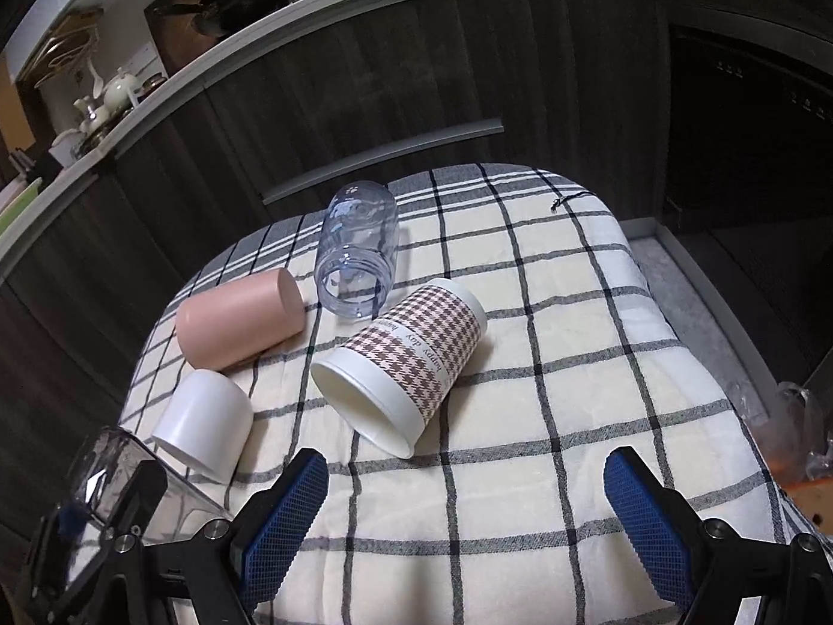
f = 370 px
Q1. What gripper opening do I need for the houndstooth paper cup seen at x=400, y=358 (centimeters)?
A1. 5.8 cm

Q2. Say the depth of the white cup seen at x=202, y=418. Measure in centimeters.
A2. 19.2 cm

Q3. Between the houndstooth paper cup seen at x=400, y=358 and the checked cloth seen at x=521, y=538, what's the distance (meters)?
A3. 0.108 m

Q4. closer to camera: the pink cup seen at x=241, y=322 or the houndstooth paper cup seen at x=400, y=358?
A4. the houndstooth paper cup

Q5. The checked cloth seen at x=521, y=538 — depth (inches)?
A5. 6.6 in

